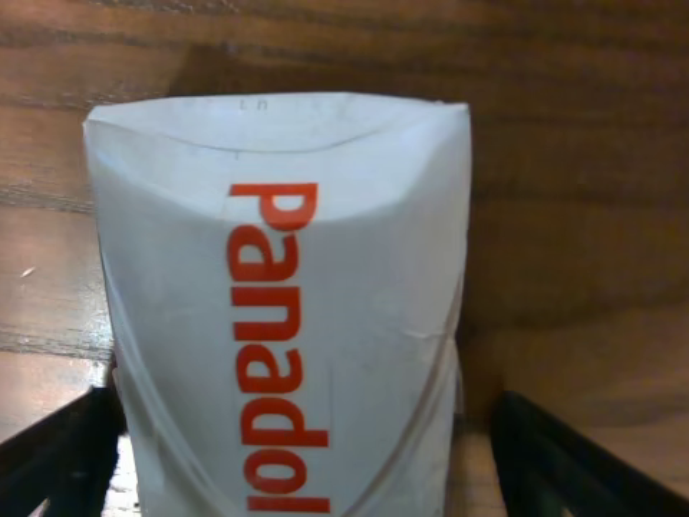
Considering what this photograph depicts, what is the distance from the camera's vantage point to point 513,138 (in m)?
0.09

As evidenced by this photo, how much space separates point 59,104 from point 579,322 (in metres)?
0.11

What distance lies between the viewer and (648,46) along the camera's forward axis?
82 mm

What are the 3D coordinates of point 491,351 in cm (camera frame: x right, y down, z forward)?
(2.9, 1.9, 9.7)

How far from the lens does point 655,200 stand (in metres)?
0.09

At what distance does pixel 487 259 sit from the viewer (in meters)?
0.09

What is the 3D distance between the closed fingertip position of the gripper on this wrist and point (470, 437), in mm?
37

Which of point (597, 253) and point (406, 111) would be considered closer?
point (406, 111)

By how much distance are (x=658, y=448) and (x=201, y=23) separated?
0.13 metres

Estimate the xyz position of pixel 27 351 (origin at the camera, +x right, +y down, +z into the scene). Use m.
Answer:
(-0.065, 0.019, 0.090)

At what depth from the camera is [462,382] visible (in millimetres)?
98

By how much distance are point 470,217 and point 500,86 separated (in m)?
0.02

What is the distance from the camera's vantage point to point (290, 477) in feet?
0.21

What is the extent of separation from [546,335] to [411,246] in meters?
0.05

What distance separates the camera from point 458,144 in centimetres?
5.9

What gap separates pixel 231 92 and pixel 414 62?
0.103 ft

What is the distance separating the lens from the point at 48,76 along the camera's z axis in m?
0.08

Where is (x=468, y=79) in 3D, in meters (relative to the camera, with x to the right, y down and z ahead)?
(0.021, -0.031, 0.082)

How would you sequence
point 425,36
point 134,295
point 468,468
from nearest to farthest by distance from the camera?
point 134,295 → point 425,36 → point 468,468

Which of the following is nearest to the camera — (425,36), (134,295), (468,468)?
(134,295)

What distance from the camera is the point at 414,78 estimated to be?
0.265 ft

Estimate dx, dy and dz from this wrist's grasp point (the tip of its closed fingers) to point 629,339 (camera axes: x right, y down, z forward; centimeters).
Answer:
(6.6, -1.8, 0.4)

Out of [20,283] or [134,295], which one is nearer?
[134,295]

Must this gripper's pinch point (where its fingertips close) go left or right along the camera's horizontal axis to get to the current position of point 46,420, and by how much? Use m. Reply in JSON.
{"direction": "left", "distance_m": 0.040}

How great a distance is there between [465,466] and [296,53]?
0.09 meters
